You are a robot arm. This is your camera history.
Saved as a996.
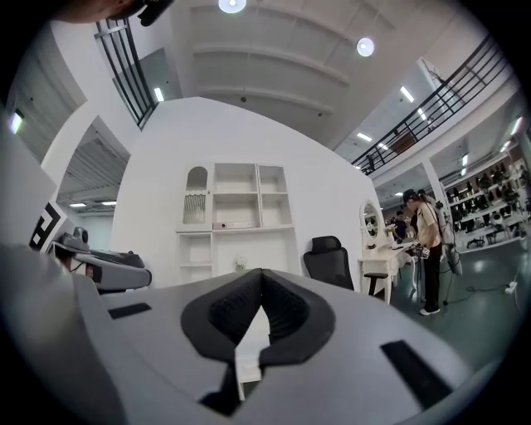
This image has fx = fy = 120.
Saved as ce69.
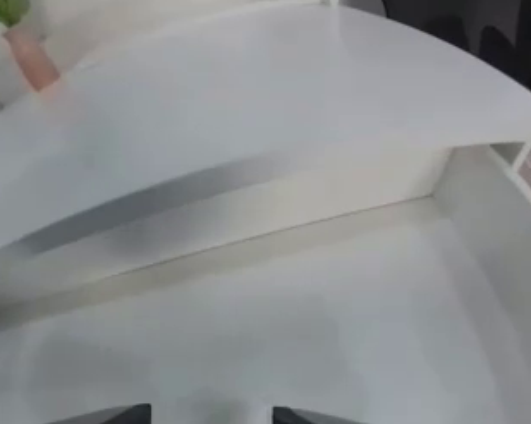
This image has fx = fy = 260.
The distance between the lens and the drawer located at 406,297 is 0.17 m.
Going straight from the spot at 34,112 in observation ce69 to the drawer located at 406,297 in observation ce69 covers 0.48 m.
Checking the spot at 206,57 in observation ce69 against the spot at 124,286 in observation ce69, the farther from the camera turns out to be the spot at 206,57 in observation ce69.
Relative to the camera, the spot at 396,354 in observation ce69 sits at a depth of 0.15 m.
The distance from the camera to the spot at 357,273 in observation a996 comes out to 1.35 m.
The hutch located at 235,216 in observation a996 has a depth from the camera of 1.26 m.
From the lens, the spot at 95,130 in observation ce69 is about 0.18 m away.
